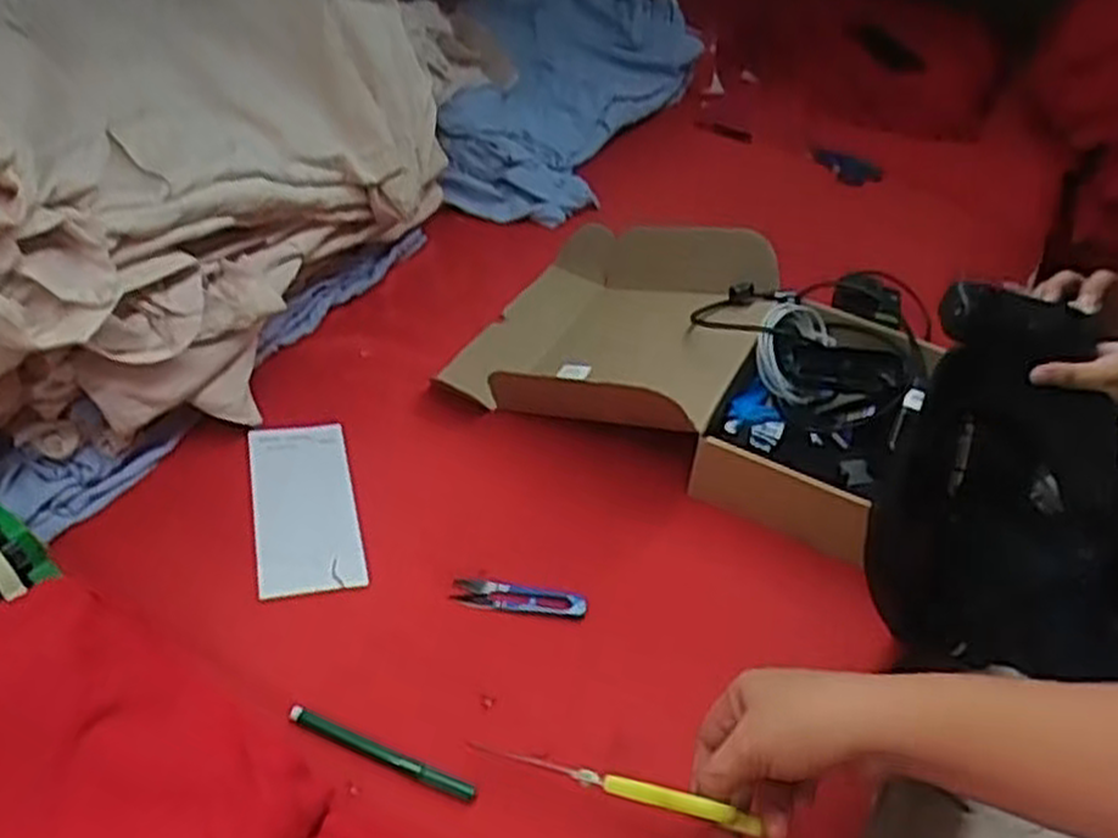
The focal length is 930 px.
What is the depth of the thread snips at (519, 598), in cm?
72.0
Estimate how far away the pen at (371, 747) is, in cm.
61.1
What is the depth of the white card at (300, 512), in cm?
78.0
